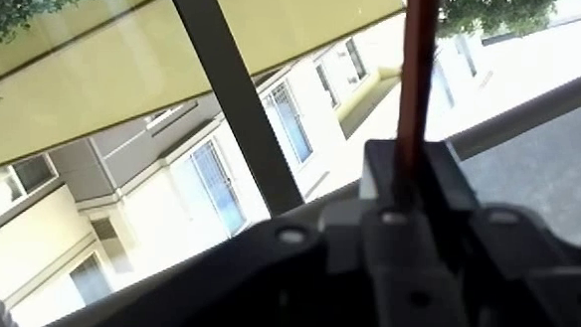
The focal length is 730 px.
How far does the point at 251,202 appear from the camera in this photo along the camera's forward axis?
102.7 cm

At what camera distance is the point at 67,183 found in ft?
3.364

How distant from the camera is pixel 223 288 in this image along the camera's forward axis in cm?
10.7

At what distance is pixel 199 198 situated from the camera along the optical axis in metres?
1.053

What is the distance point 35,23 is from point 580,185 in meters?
0.779

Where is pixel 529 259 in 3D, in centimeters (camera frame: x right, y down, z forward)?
(3.7, 1.5, 11.6)

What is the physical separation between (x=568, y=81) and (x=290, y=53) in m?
0.378

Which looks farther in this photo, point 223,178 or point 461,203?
point 223,178

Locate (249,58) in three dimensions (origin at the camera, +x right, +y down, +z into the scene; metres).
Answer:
(-0.057, -0.146, 0.995)

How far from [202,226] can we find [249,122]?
19.6 centimetres

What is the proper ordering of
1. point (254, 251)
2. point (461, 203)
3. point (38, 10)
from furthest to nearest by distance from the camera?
point (38, 10)
point (461, 203)
point (254, 251)

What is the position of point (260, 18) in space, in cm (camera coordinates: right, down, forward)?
(-4.2, -20.0, 99.1)

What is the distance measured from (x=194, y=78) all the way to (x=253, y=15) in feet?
0.391

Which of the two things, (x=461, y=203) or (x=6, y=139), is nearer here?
(x=461, y=203)

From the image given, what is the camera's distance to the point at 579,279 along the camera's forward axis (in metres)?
0.105

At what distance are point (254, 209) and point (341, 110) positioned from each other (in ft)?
0.620

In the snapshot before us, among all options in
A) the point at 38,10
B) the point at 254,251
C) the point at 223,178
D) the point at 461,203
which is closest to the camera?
the point at 254,251

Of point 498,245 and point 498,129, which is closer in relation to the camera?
point 498,245

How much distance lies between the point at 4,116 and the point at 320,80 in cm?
44.1

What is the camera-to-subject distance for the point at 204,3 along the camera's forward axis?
0.901m

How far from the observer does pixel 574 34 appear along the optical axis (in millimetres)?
1152

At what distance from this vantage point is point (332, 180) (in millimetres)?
1029

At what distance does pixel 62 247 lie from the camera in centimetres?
104.7
